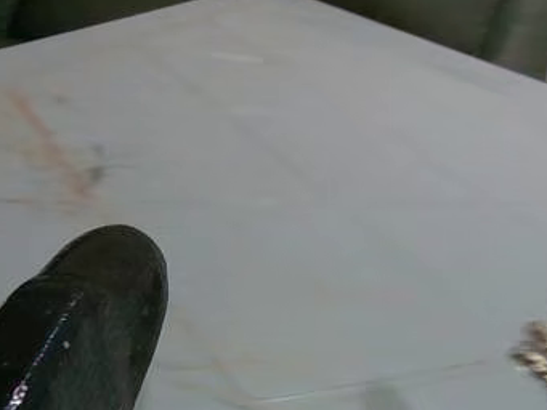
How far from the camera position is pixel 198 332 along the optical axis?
0.20m

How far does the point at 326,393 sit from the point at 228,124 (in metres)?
0.21

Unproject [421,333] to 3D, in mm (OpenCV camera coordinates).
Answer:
(53, 46, 229)

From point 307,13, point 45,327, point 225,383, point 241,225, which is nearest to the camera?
point 45,327

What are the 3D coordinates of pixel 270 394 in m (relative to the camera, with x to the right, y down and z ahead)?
(-0.001, 0.053, 0.182)

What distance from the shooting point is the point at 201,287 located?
0.22 meters

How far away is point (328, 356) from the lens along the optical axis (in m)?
0.20

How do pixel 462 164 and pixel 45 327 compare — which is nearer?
pixel 45 327

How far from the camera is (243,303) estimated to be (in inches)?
8.49

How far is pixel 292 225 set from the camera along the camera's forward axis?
0.28 m

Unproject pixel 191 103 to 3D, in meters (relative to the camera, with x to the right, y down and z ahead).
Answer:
(-0.046, -0.058, 0.377)

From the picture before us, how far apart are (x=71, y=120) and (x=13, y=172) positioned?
62 mm

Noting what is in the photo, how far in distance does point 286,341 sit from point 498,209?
209mm

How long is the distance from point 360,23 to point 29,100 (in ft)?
1.73

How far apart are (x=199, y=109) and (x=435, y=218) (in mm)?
146

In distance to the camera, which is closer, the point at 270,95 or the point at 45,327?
the point at 45,327

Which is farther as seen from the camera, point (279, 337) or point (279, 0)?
point (279, 0)

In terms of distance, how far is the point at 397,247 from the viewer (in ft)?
0.93

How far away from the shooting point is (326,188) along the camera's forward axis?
1.055ft

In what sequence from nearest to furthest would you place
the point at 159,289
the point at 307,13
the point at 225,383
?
the point at 159,289 < the point at 225,383 < the point at 307,13

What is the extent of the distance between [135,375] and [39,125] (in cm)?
22.7

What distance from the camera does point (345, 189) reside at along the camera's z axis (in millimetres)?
326

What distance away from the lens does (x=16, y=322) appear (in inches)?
2.78
